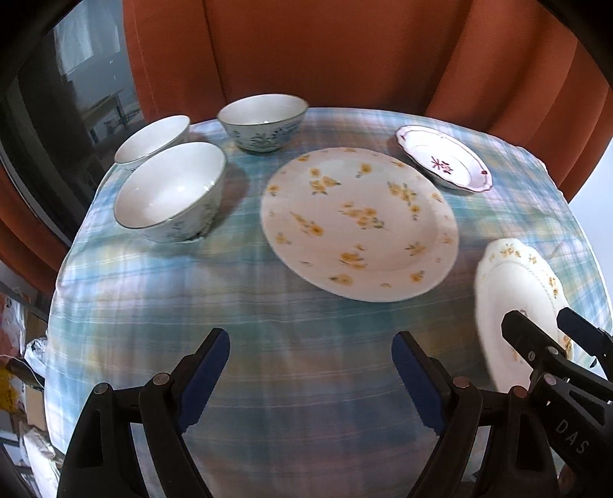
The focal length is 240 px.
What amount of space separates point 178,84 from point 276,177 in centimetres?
32.7

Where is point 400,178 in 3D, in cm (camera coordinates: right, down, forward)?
(11.0, -10.8, 25.6)

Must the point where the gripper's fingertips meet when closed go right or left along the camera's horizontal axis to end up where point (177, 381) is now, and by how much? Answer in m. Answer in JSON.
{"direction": "left", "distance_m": 0.047}

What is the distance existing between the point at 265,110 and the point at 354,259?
0.273 meters

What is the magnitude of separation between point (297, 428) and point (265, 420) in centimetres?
2.6

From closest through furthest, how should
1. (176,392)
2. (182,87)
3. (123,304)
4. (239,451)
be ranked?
(176,392) → (239,451) → (123,304) → (182,87)

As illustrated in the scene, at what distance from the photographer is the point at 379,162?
0.262 metres

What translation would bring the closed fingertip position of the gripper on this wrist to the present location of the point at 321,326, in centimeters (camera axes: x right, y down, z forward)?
(1.0, 1.5, 6.4)

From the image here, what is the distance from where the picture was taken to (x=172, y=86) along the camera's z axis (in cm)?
29.1

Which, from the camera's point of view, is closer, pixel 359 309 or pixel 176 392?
pixel 176 392

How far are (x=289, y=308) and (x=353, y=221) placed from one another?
0.114 metres

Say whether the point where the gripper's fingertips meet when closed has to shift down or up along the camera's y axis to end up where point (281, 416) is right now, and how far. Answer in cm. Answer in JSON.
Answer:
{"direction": "down", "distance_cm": 8.1}

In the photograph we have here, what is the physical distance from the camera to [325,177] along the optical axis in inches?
10.32

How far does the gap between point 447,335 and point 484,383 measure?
70 mm

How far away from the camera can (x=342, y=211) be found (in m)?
0.250

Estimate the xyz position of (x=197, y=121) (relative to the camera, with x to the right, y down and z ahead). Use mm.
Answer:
(-225, -295, 369)

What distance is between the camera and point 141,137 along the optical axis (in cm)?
25.7

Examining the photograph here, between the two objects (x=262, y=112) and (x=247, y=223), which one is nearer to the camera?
(x=247, y=223)

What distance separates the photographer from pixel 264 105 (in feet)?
0.977

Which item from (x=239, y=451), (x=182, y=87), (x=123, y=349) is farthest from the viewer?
(x=182, y=87)

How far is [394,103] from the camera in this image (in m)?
0.393

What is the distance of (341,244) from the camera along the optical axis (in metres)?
0.226

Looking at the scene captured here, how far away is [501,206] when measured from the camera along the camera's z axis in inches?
11.49

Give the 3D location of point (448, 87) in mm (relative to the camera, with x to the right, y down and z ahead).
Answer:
(294, -381, 321)

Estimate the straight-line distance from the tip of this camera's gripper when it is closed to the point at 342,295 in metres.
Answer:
0.052

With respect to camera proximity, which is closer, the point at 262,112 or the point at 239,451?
the point at 239,451

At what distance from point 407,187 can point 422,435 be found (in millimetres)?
263
